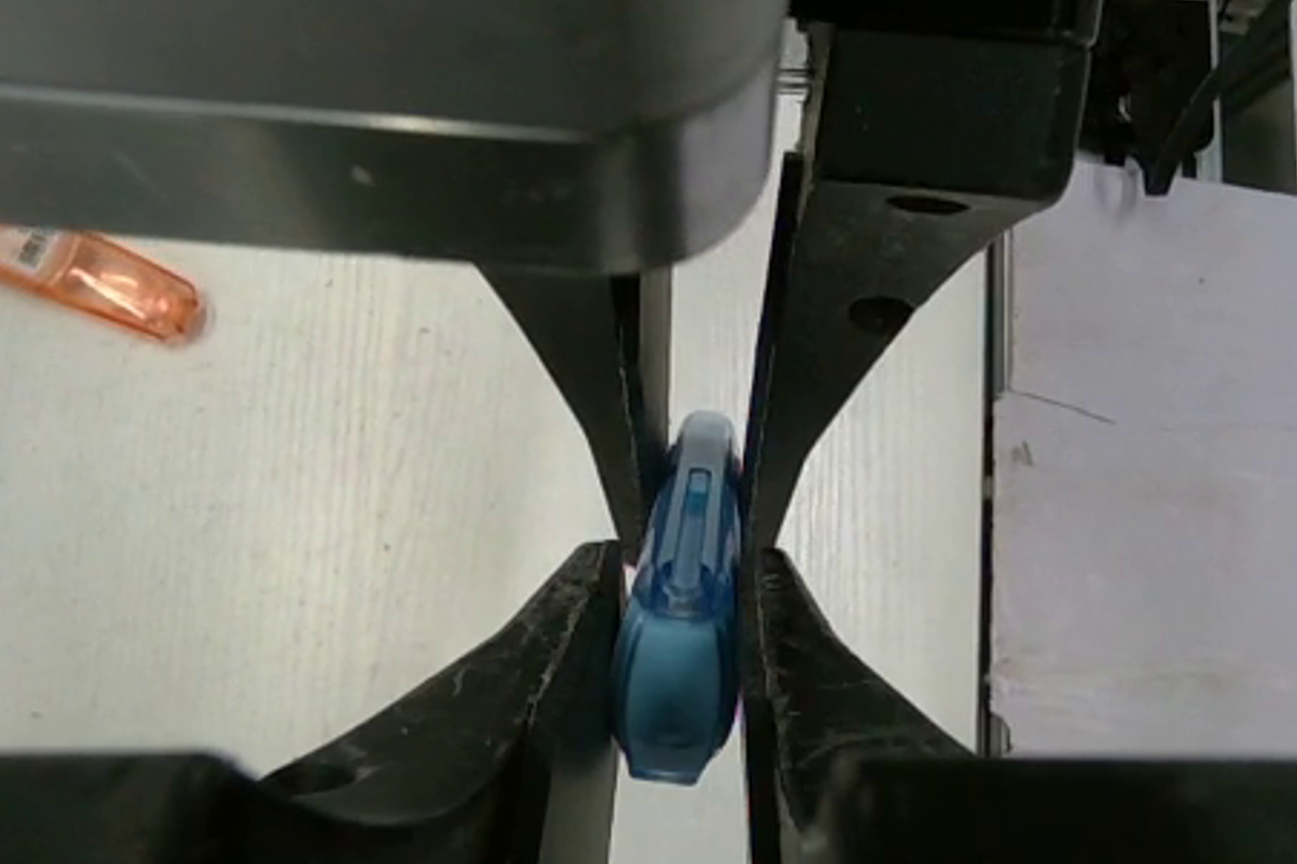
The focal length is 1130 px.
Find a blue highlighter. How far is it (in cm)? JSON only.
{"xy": [675, 681], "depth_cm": 11.8}
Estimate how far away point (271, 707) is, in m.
0.341
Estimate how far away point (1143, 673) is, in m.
0.393
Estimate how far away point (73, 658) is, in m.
0.333
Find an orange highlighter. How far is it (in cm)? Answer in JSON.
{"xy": [73, 274], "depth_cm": 33.9}
